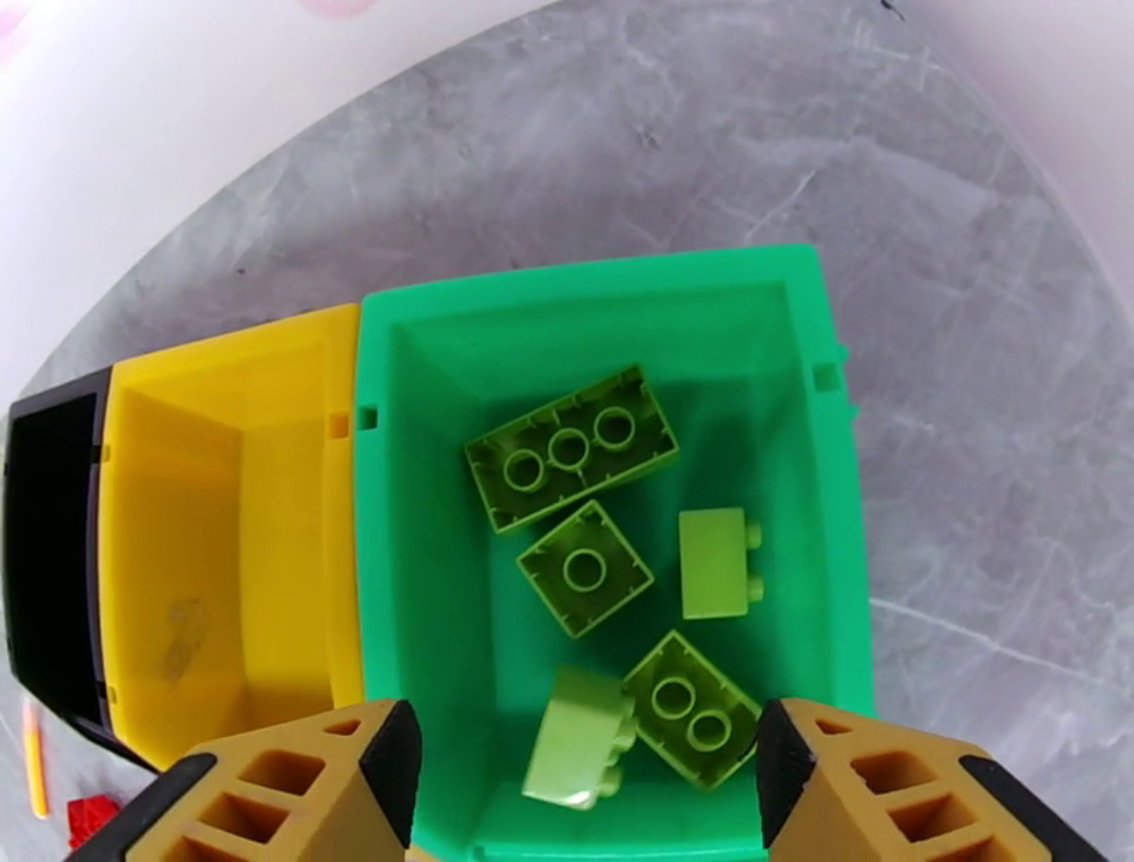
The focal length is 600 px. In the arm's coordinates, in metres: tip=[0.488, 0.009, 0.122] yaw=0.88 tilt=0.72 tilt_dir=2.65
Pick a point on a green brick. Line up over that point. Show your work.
Green brick: pixel (584, 570)
Going straight down, the gripper lands at: (638, 657)
Gap right in the image ≈ -0.017 m
Gap up in the image ≈ 0.028 m
Image right, in the arm's axes = (cos(yaw), sin(yaw)) = (cos(0.88), sin(0.88)) = (0.637, 0.771)
Image up, in the arm's axes = (-sin(yaw), cos(yaw)) = (-0.771, 0.637)
Move = gap right · image right + gap up · image up = -0.017 · (0.637, 0.771) + 0.028 · (-0.771, 0.637) = (-0.032, 0.005) m
New position = tip + move = (0.488, 0.009) + (-0.032, 0.005) = (0.456, 0.014) m
Distance to move = √((-0.032)² + 0.005²) = 0.032 m
Lined up before the move (within 0.02 m)? 0.032 ≥ 0.02, so no
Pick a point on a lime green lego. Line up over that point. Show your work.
Lime green lego: pixel (695, 716)
Going straight down, the gripper lands at: (638, 657)
Gap right in the image ≈ 0.017 m
Gap up in the image ≈ -0.019 m
Image right, in the arm's axes = (cos(yaw), sin(yaw)) = (cos(0.88), sin(0.88)) = (0.637, 0.771)
Image up, in the arm's axes = (-sin(yaw), cos(yaw)) = (-0.771, 0.637)
Move = gap right · image right + gap up · image up = 0.017 · (0.637, 0.771) + (-0.019) · (-0.771, 0.637) = (0.025, 0.001) m
New position = tip + move = (0.488, 0.009) + (0.025, 0.001) = (0.513, 0.010) m
Distance to move = √(0.025² + 0.001²) = 0.025 m
Lined up before the move (within 0.02 m)? 0.025 ≥ 0.02, so no
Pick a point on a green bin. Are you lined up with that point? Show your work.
Green bin: pixel (730, 333)
Going straight down, the gripper lands at: (638, 657)
Gap right in the image ≈ 0.030 m
Gap up in the image ≈ 0.091 m
Image right, in the arm's axes = (cos(yaw), sin(yaw)) = (cos(0.88), sin(0.88)) = (0.637, 0.771)
Image up, in the arm's axes = (-sin(yaw), cos(yaw)) = (-0.771, 0.637)
Move = gap right · image right + gap up · image up = 0.030 · (0.637, 0.771) + 0.091 · (-0.771, 0.637) = (-0.051, 0.081) m
New position = tip + move = (0.488, 0.009) + (-0.051, 0.081) = (0.437, 0.090) m
Distance to move = √((-0.051)² + 0.081²) = 0.096 m
Lined up (within 0.02 m)? 0.096 ≥ 0.02, so no
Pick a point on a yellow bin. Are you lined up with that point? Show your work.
Yellow bin: pixel (226, 495)
Going straight down, the gripper lands at: (638, 657)
Gap right in the image ≈ -0.174 m
Gap up in the image ≈ 0.052 m
Image right, in the arm's axes = (cos(yaw), sin(yaw)) = (cos(0.88), sin(0.88)) = (0.637, 0.771)
Image up, in the arm's axes = (-sin(yaw), cos(yaw)) = (-0.771, 0.637)
Move = gap right · image right + gap up · image up = -0.174 · (0.637, 0.771) + 0.052 · (-0.771, 0.637) = (-0.151, -0.101) m
New position = tip + move = (0.488, 0.009) + (-0.151, -0.101) = (0.337, -0.092) m
Distance to move = √((-0.151)² + (-0.101)²) = 0.182 m
Lined up (within 0.02 m)? 0.182 ≥ 0.02, so no
